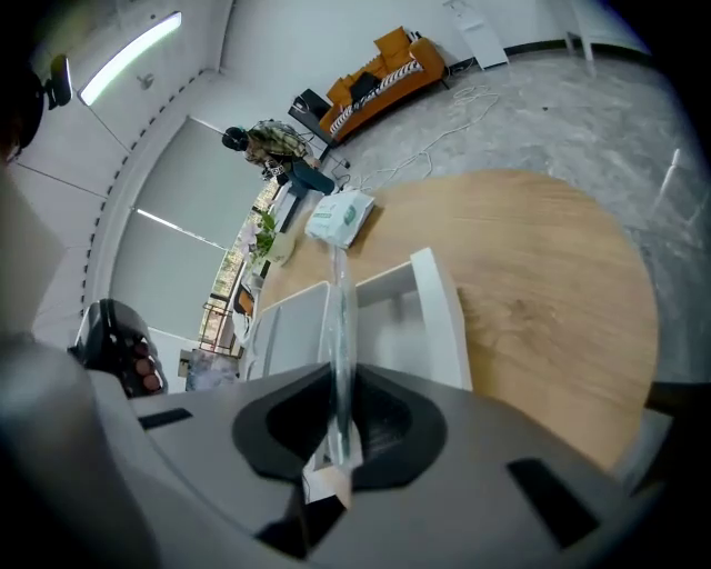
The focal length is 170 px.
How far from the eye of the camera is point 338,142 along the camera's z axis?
2524 mm

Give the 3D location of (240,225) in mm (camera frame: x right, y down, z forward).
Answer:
(-1893, -1059, 2634)

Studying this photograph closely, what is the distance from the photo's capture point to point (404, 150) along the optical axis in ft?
3.582

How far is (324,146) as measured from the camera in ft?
9.367

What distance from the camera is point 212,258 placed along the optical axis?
2.446 meters

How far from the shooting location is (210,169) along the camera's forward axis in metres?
2.018

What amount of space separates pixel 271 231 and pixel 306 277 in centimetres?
26.5

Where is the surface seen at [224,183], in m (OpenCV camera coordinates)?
(-2.076, -1.718, 2.253)

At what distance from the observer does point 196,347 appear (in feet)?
7.664

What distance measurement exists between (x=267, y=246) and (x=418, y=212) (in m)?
0.516

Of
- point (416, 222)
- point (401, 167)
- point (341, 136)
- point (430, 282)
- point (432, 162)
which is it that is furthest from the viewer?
point (341, 136)

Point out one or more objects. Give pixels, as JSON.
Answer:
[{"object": "narrow upright strip", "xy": [339, 322]}]

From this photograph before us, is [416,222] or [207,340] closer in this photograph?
[416,222]

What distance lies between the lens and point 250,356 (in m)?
0.315

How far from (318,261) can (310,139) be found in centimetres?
367.5

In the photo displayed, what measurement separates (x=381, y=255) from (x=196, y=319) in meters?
3.585

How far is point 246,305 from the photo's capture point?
6.570 feet

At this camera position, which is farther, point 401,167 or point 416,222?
point 401,167
